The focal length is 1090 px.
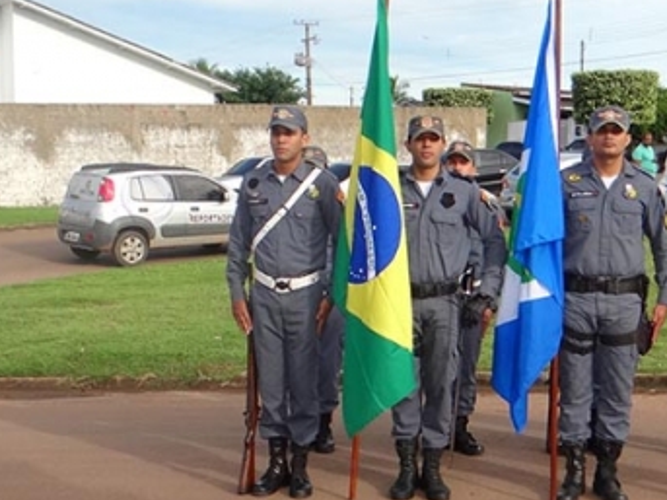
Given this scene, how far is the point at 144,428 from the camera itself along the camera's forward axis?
7223 millimetres

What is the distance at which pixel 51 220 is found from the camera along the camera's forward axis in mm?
24139

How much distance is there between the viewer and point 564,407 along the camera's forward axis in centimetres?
580

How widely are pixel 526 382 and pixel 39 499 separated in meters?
2.66

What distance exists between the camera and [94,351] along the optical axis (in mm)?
9412

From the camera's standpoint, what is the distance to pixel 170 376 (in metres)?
8.69

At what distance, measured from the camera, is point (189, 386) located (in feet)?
28.2

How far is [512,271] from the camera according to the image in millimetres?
5947

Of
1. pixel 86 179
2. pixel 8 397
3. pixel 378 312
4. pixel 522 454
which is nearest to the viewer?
pixel 378 312

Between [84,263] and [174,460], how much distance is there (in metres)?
11.2

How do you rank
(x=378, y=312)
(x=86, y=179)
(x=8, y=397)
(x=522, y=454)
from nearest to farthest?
(x=378, y=312) < (x=522, y=454) < (x=8, y=397) < (x=86, y=179)

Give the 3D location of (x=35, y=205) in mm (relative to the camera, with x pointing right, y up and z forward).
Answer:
(-8117, 1221, 29593)

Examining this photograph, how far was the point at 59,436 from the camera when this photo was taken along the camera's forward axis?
6.97m

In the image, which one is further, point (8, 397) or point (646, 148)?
point (646, 148)

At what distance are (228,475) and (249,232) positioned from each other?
1.40 metres

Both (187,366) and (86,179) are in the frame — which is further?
(86,179)

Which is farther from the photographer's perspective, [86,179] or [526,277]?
[86,179]

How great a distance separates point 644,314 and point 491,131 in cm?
4313

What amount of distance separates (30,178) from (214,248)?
12.4m

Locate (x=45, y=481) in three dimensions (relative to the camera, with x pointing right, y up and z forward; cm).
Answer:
(-160, -129, 599)

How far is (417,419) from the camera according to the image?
585 cm

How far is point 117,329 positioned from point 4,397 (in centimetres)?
223

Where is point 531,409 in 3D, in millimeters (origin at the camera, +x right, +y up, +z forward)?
(1420, -1144, 7864)
